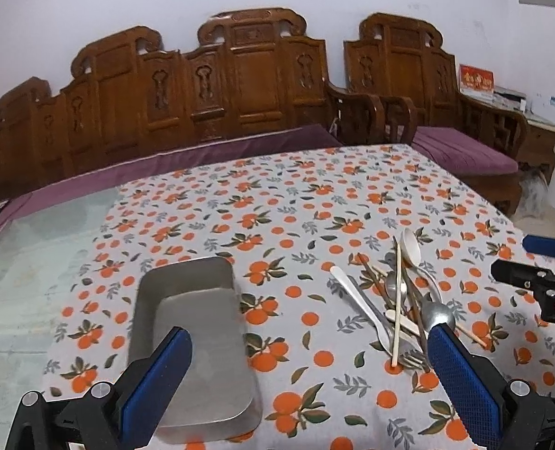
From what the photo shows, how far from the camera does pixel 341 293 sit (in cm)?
36.2

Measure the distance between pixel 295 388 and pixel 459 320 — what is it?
0.219 m

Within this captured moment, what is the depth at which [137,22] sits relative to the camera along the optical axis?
3.539 feet

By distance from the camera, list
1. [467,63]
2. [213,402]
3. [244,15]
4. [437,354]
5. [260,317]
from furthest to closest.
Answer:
[467,63] → [244,15] → [260,317] → [213,402] → [437,354]

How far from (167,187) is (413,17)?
1564mm

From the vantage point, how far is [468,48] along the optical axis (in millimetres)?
1263

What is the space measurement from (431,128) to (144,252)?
4.897 ft

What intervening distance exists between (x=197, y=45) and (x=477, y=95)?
63.74 inches

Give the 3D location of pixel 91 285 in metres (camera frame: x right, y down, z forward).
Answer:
(-0.315, 0.093, 0.409)

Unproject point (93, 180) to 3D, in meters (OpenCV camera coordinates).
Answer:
(-0.846, -0.215, 1.135)

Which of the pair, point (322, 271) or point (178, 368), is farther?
point (322, 271)

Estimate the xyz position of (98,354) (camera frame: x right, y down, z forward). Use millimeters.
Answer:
(-239, 160, 300)

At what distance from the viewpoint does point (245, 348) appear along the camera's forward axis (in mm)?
303

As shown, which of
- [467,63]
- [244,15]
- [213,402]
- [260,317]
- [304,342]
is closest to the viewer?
[213,402]

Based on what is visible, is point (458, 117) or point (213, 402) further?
point (458, 117)

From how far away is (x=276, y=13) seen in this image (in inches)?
45.15

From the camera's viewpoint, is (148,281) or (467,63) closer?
(148,281)

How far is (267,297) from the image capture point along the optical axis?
367 mm

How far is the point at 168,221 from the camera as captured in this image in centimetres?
54.7

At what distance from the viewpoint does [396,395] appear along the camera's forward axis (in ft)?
0.774

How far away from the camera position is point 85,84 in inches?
44.80

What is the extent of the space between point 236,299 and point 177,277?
3.32 inches

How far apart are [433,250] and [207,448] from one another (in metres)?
0.413
